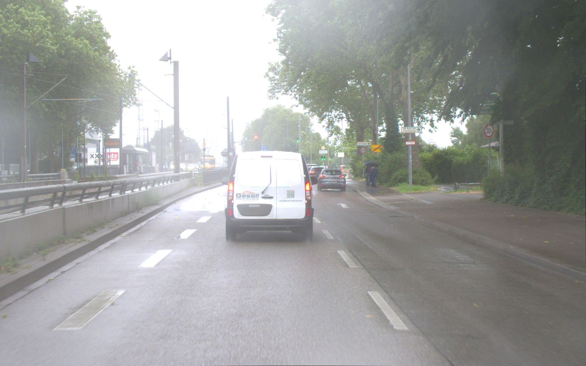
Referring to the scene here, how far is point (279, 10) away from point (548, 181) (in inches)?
1337

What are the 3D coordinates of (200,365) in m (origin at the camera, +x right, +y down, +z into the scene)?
(-0.69, 1.42, 8.01)

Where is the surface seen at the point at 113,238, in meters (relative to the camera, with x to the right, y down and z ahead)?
(-3.45, 1.15, 20.34)

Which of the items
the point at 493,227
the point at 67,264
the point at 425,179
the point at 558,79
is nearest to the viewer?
the point at 67,264

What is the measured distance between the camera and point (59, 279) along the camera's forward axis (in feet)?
45.4

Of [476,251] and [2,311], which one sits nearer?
[2,311]

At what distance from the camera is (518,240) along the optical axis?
19.9 m

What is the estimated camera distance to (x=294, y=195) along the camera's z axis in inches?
777

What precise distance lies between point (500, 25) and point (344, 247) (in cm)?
1482

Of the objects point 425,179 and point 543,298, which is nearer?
point 543,298

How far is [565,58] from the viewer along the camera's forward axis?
97.4 feet

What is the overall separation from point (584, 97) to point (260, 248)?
1707cm

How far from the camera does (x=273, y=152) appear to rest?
1988cm

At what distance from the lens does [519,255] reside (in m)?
18.7

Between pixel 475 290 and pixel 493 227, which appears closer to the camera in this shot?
pixel 475 290

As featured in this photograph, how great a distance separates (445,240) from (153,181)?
1508cm

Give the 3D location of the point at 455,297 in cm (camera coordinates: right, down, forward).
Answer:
(191, 137, 1219)

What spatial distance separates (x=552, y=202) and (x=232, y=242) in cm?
1563

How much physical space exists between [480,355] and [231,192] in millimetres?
11661

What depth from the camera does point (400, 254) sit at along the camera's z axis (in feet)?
59.0

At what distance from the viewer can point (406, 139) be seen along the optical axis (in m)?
74.6

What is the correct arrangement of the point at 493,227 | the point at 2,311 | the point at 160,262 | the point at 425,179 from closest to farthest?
the point at 2,311, the point at 160,262, the point at 493,227, the point at 425,179

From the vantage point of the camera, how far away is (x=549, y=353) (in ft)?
28.5
